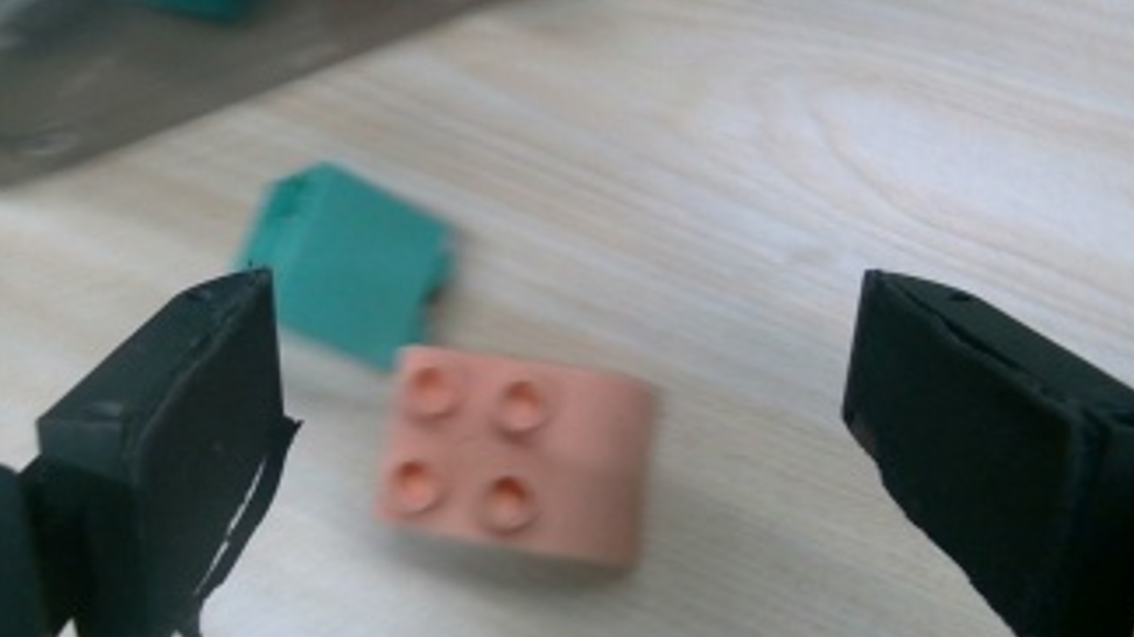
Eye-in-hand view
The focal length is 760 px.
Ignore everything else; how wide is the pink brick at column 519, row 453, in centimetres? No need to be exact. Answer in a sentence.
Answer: The breadth of the pink brick at column 519, row 453 is about 3cm.
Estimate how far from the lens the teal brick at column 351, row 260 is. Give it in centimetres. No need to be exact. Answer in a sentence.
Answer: Seen from the camera, the teal brick at column 351, row 260 lies at a depth of 14cm.
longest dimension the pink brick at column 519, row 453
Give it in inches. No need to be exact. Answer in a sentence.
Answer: Based on the photo, the length of the pink brick at column 519, row 453 is estimated at 2in.
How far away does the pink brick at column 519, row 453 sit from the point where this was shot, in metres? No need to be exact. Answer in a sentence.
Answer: From the lens, the pink brick at column 519, row 453 is about 0.13m away.
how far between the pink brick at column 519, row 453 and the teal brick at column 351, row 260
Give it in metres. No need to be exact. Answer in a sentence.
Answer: The direct distance between the pink brick at column 519, row 453 and the teal brick at column 351, row 260 works out to 0.05m.
